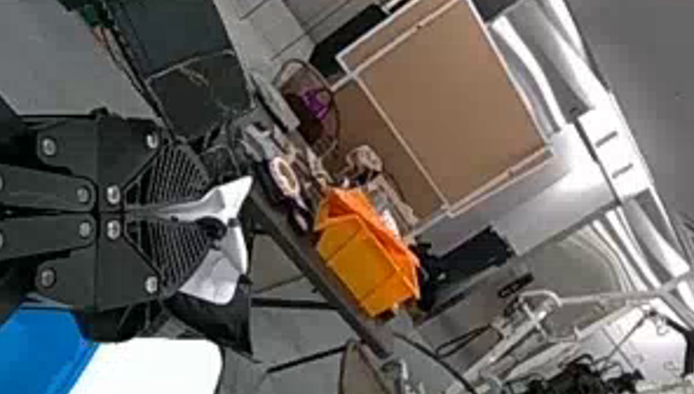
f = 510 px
<question>Is distance camera to the surface at [573, 55] smaller than 8 metres? Write 1 for yes and 0 for no.</question>
<answer>1</answer>
<question>How far is the surface at [509, 62] from where the picture was taken?</question>
<answer>about 4.02 metres</answer>
<question>How far is the surface at [617, 256] away from the surface at [610, 275]?</question>
<answer>about 0.20 metres</answer>
<question>Give me the range from the camera to the surface at [650, 254].</question>
<answer>about 4.76 metres</answer>
<question>Is it the case that the surface at [613, 43] lies farther from the camera than the surface at [610, 275]? Write 1 for yes and 0 for no.</question>
<answer>0</answer>
<question>Measure the straight-line distance from the surface at [509, 62] to the surface at [526, 238].</question>
<answer>about 1.94 metres</answer>
<question>How far back from the lens is the surface at [526, 238]?</question>
<answer>about 5.12 metres</answer>
<question>Measure the surface at [650, 254] to the surface at [613, 43], straight line.</question>
<answer>about 2.10 metres</answer>
